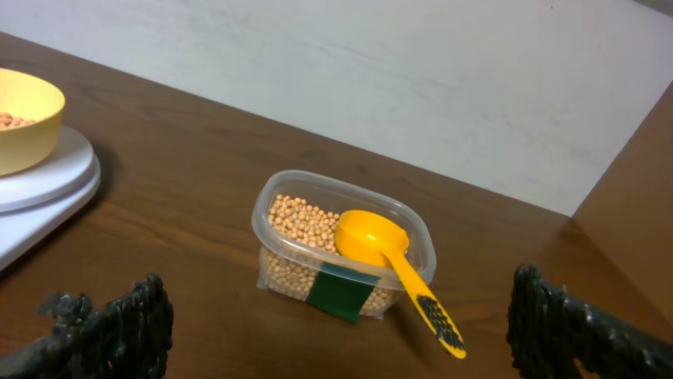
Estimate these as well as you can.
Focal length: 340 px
- Is the scale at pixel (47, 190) inside 500 millimetres of the manipulator's finger tips?
- yes
- Which one's nearer to the gripper jaws — the bowl at pixel (32, 98) or the bright yellow scoop?
- the bright yellow scoop
